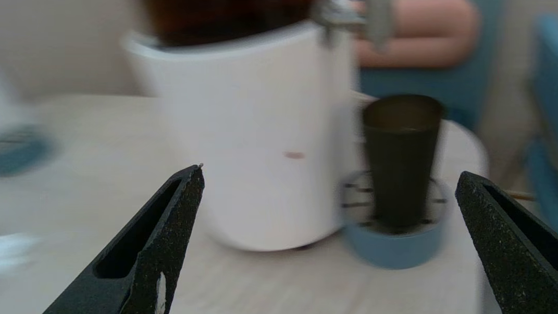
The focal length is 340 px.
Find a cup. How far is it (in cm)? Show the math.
Position in the image: (401, 116)
Edges: (381, 223), (407, 94)
Span in pixels = sqrt((407 - 381)^2 + (223 - 94)^2) = 132 px
Actual span ≈ 13.5 cm
Depth = focal length * actual span / span in pixels = 340 * 13.5 / 132 = 34.8 cm
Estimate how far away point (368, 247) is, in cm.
37.6
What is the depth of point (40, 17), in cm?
95.0
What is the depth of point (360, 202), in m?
0.40
